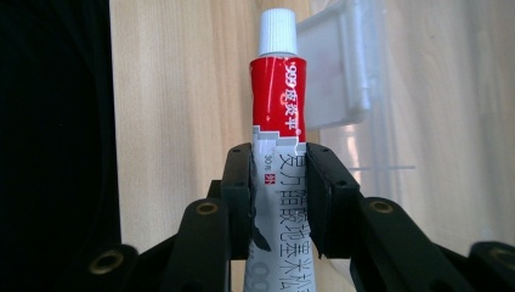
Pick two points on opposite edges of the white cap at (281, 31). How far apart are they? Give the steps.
True size ≈ 1.4 cm
Endpoints: (261, 32), (296, 31)
Size in pixels = sqrt((296 - 261)^2 + (32 - 31)^2) = 35 px
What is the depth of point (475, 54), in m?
0.246
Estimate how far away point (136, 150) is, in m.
0.213
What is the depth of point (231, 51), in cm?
22.7
